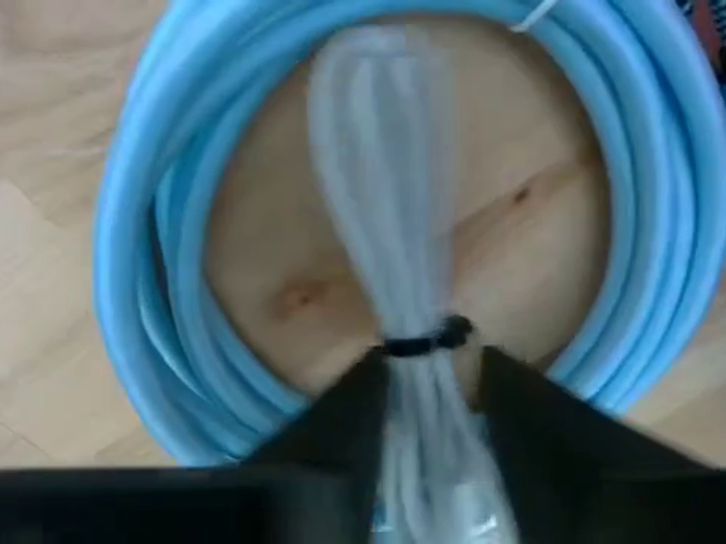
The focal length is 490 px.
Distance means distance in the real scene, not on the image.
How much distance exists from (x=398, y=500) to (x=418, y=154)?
0.072 metres

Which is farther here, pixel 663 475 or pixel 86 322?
pixel 86 322

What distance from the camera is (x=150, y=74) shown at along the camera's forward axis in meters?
0.075

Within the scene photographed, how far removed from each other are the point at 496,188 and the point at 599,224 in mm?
27

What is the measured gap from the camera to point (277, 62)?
83mm

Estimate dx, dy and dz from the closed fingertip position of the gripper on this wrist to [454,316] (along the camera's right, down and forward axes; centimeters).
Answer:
(0.5, -1.0, 0.0)

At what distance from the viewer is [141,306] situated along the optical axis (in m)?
0.094

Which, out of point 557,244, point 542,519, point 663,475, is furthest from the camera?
point 557,244

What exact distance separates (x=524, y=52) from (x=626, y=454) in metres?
0.075

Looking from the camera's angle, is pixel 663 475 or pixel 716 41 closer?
pixel 663 475

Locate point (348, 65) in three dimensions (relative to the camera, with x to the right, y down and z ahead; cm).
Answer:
(-0.2, -3.6, 8.6)

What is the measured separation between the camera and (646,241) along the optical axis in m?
0.101

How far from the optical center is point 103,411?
12.2cm

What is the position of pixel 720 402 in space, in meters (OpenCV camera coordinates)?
(0.111, 0.041, 0.145)

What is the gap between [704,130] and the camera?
87 mm

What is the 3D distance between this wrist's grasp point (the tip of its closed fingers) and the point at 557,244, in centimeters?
4.1

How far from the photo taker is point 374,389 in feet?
0.277

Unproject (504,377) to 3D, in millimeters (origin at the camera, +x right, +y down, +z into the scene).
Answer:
(25, 19, 87)

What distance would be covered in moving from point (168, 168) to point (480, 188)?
0.205 feet

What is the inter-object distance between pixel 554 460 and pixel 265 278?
0.070 m

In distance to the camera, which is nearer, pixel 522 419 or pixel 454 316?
pixel 522 419

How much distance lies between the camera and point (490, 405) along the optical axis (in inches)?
3.62

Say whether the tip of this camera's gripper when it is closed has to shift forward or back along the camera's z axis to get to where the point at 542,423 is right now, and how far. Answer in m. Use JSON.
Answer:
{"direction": "back", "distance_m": 0.040}

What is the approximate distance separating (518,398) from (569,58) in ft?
0.201

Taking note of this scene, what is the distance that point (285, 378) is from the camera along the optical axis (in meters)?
0.121

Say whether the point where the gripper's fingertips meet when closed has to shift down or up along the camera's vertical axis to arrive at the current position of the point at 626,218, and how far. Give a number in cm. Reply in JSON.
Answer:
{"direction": "up", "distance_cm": 3.2}

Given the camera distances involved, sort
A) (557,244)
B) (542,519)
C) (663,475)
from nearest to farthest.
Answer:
(663,475)
(542,519)
(557,244)
